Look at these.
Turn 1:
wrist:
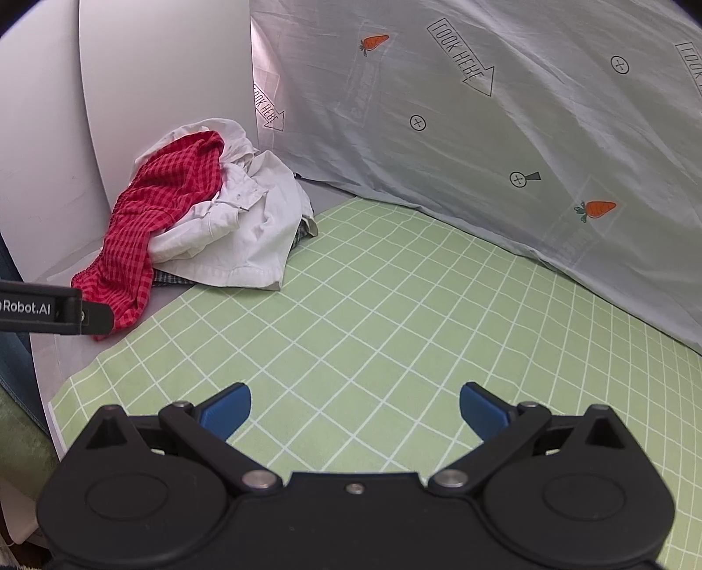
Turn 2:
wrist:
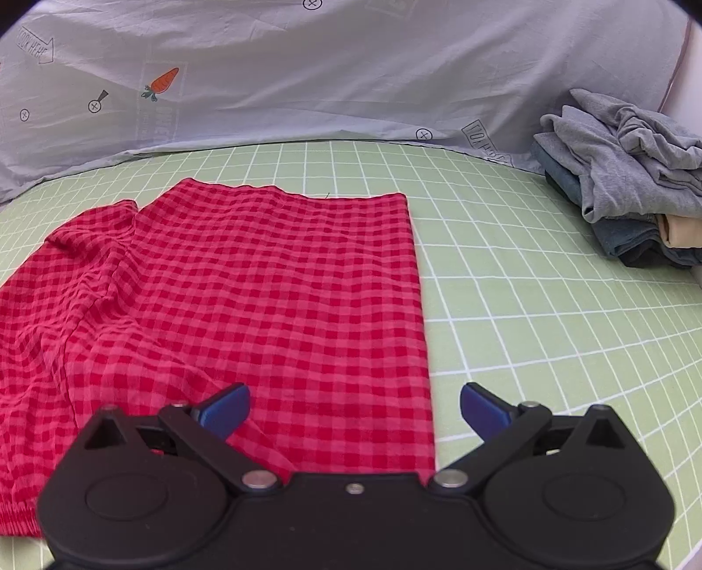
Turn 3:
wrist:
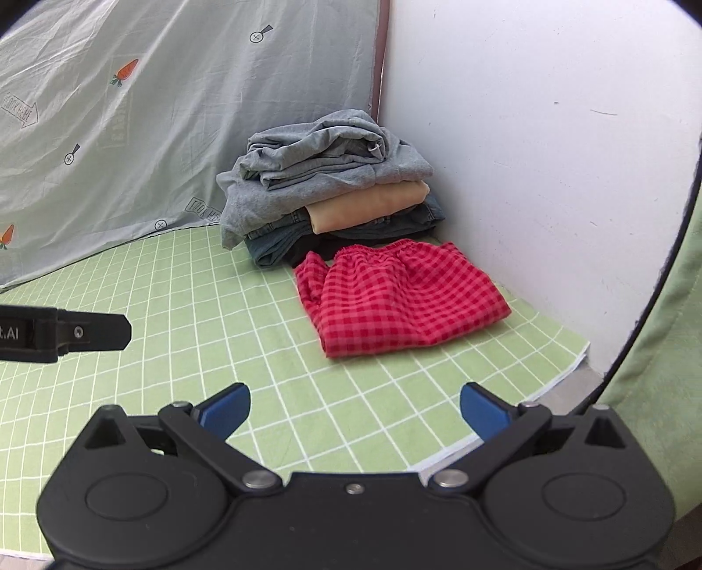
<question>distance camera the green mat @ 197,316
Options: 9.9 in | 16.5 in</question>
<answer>16.5 in</answer>
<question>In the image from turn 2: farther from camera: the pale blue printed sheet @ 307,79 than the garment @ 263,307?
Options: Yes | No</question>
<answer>Yes</answer>
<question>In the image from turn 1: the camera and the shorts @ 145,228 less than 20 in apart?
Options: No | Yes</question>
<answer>Yes</answer>
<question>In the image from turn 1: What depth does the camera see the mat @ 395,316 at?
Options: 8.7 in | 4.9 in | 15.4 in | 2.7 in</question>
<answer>15.4 in</answer>
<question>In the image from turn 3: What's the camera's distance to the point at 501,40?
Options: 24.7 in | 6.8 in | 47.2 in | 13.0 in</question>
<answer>13.0 in</answer>
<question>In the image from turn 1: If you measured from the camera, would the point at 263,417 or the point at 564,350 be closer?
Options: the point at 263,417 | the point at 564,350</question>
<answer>the point at 263,417</answer>
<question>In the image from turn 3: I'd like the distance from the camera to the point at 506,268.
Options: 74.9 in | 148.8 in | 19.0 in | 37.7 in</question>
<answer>19.0 in</answer>
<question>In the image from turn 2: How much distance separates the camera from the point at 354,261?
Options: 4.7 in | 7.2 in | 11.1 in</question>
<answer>11.1 in</answer>
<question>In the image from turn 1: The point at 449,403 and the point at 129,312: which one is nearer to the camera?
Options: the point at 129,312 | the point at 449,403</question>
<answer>the point at 449,403</answer>
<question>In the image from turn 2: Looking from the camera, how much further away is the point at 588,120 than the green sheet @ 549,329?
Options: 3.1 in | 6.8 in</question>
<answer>3.1 in</answer>
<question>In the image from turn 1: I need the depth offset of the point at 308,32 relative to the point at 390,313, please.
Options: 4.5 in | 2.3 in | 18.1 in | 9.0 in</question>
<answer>4.5 in</answer>
